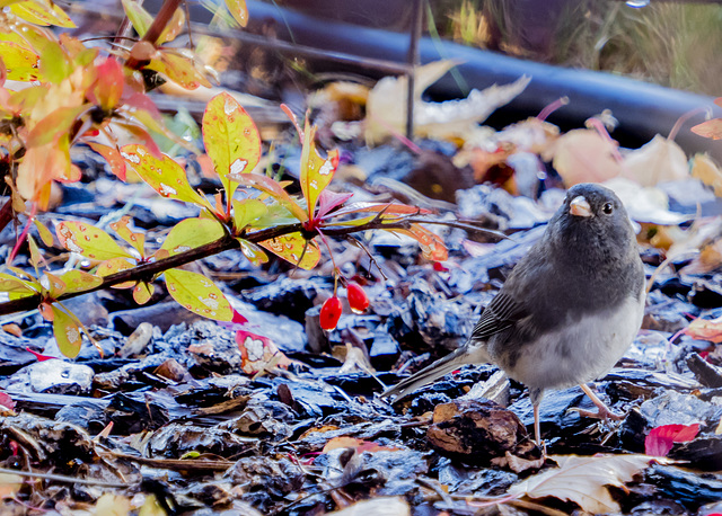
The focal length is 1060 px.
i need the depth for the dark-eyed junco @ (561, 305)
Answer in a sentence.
I'd estimate 39.0 centimetres.
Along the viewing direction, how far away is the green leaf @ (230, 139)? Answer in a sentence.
It's roughly 31.1 centimetres from the lens.
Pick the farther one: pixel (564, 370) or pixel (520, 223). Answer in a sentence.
Pixel (520, 223) is the more distant one.
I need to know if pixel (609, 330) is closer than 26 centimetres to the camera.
no
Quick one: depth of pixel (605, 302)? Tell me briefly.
About 38.4 centimetres from the camera.
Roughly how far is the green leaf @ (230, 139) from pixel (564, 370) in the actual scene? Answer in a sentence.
It's about 15.7 centimetres.
